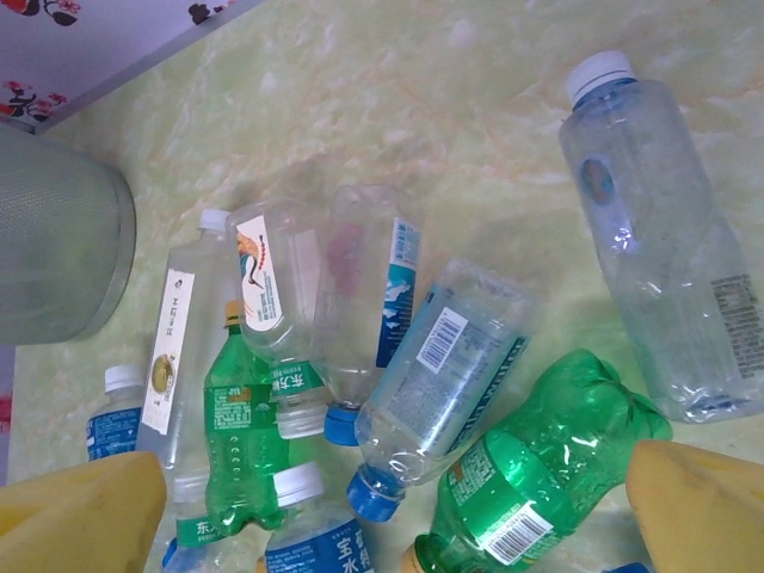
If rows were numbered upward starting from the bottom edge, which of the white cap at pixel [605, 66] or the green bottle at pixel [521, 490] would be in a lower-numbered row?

the green bottle

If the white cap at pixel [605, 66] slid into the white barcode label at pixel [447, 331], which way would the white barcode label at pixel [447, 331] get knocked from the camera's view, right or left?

left

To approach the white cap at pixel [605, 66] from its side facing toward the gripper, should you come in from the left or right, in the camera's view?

left

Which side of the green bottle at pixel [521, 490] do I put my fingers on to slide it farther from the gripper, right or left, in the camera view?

left

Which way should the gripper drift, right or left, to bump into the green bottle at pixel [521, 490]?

right

